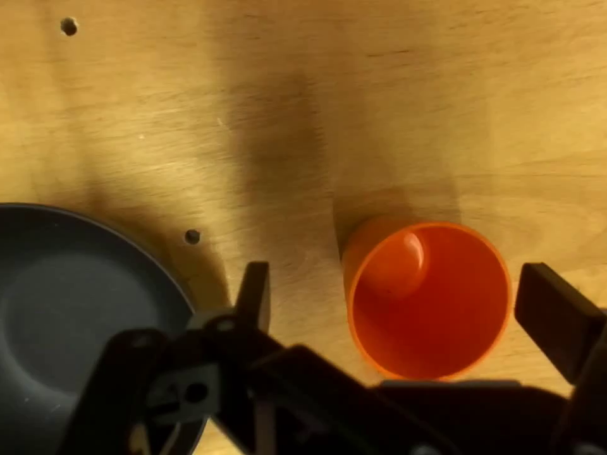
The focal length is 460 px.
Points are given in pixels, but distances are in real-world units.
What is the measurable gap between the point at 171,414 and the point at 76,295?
19.6 centimetres

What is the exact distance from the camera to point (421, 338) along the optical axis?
0.241m

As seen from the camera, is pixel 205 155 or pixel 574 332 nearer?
pixel 574 332

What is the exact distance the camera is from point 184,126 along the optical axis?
0.870 ft

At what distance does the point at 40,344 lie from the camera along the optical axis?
28.3 centimetres

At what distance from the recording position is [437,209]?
0.284 m

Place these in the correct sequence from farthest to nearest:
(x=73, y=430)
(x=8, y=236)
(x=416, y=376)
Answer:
(x=8, y=236) → (x=416, y=376) → (x=73, y=430)

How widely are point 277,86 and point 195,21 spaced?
56mm

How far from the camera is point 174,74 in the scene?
26.0cm

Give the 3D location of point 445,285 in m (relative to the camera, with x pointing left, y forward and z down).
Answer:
(-0.080, 0.261, 0.033)

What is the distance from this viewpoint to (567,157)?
0.930ft

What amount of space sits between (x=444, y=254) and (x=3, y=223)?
23.0cm

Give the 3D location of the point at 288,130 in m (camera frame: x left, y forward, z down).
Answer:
(0.009, 0.269, -0.056)

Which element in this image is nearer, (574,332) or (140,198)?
(574,332)

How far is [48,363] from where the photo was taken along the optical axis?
0.936 ft

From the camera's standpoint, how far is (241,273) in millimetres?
284

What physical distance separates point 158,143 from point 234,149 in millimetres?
43

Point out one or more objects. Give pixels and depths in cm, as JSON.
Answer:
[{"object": "cup", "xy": [434, 310], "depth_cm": 25.7}, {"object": "bowl", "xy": [74, 316], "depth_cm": 28.1}]
